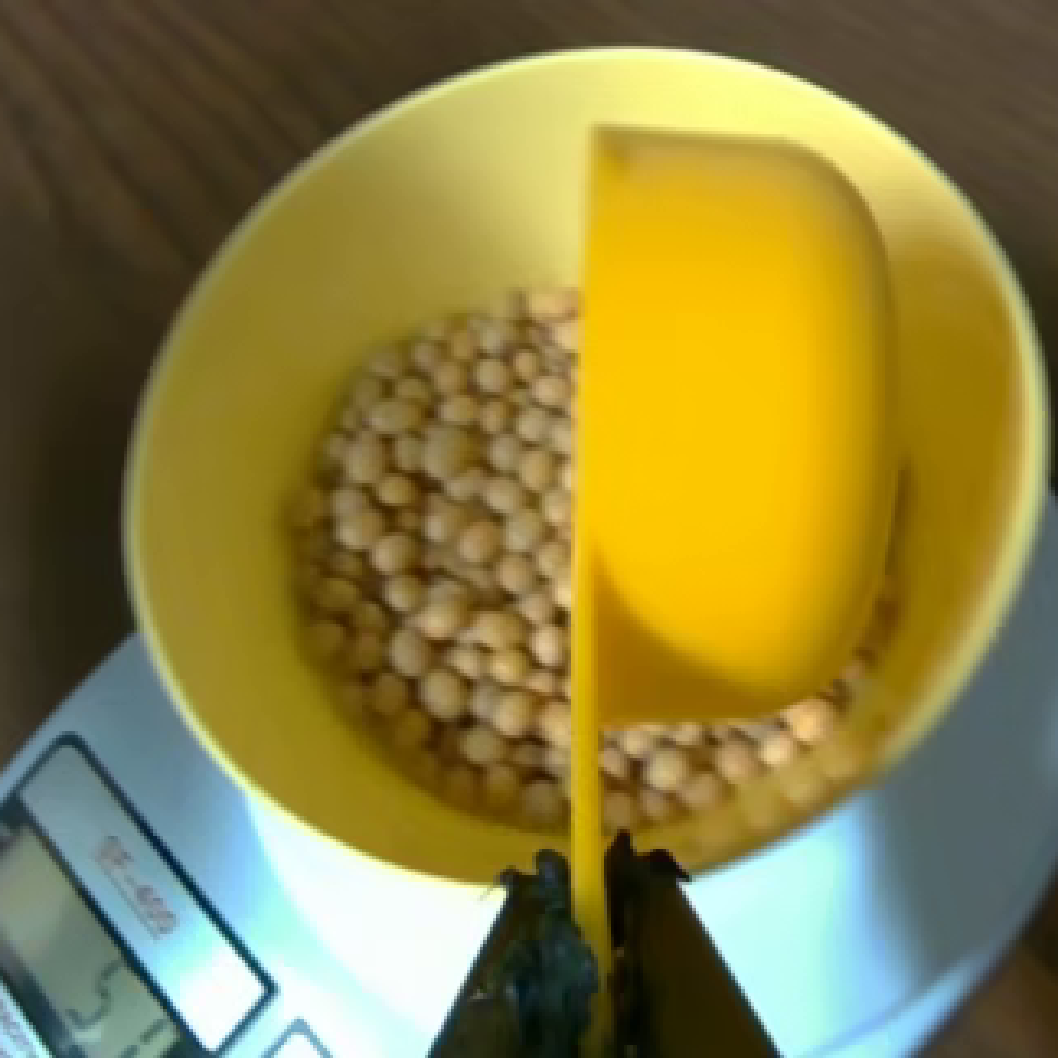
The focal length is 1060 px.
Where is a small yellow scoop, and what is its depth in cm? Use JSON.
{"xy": [736, 321], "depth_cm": 8.7}
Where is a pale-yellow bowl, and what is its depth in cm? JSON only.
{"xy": [422, 217], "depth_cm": 16.8}
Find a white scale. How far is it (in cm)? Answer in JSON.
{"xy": [174, 994], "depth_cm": 18.9}
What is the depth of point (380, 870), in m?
0.12
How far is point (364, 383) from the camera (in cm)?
17.8
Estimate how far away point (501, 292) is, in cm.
17.9
